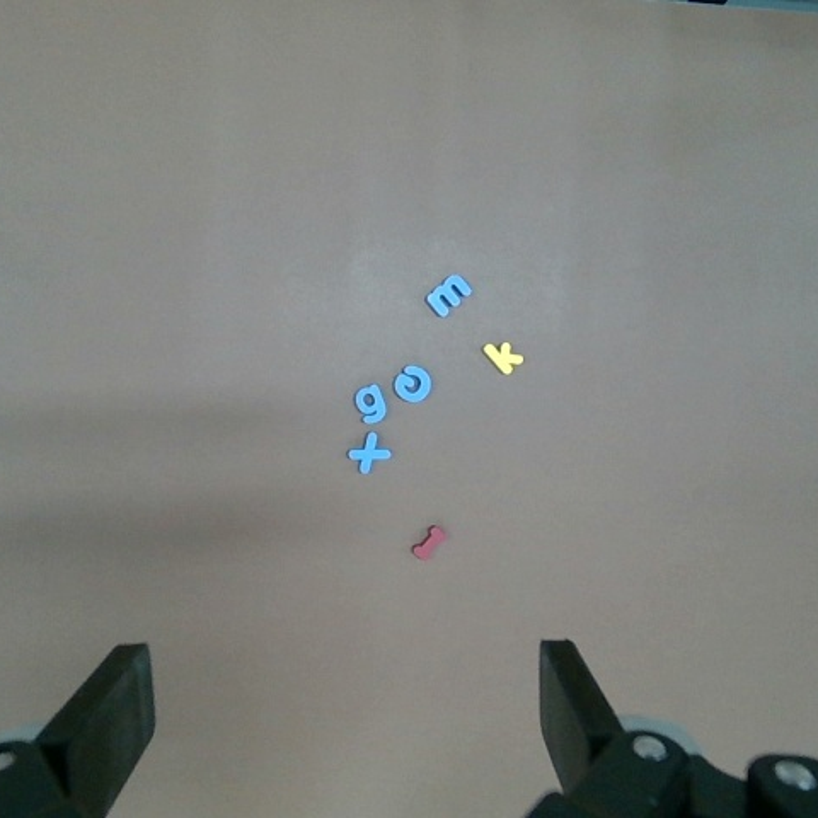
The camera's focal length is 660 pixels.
Could you estimate how far the blue cross-shaped letter is from the fingertips of the gripper (centimeters)? Tell me briefly.
From the end effector fingertips to the blue cross-shaped letter it is 43.1 centimetres.

